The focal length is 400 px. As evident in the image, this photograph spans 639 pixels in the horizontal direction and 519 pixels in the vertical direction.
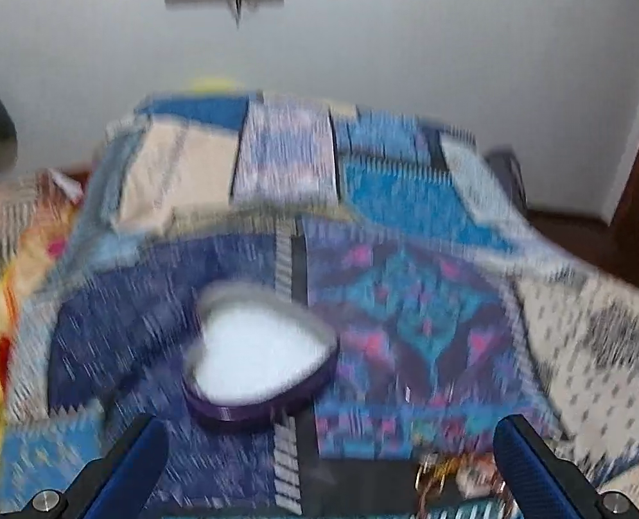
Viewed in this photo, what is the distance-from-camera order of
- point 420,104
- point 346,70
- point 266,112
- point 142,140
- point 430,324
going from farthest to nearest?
point 420,104
point 346,70
point 266,112
point 142,140
point 430,324

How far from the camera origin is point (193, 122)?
26.27 inches

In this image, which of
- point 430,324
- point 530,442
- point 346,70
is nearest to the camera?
point 530,442

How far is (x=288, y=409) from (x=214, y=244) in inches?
6.47

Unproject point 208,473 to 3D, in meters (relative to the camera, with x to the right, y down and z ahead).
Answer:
(-0.063, 0.116, 0.189)

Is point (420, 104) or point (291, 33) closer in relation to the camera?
point (291, 33)

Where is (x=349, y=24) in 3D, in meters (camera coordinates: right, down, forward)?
(0.102, -0.869, 1.259)

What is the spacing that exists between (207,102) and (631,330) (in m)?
0.779

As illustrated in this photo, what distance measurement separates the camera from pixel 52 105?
121.5 cm

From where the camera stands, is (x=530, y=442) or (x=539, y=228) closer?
(x=530, y=442)

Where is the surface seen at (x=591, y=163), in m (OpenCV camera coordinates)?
(1.436, -0.559, 1.703)

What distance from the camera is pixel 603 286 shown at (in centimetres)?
35.3

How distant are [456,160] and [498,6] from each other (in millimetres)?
1040

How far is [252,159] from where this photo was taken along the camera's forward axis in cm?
66.1

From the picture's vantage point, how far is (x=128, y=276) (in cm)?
30.5

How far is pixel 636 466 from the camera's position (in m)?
0.181

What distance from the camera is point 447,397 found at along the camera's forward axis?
26.3 cm

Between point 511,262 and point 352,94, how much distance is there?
117.1 centimetres

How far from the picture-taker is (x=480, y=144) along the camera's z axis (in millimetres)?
1604

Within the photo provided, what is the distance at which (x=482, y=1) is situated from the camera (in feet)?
3.997

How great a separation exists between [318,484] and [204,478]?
0.209ft

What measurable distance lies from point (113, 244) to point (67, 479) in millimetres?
253

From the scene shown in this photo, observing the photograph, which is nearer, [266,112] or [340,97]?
[266,112]
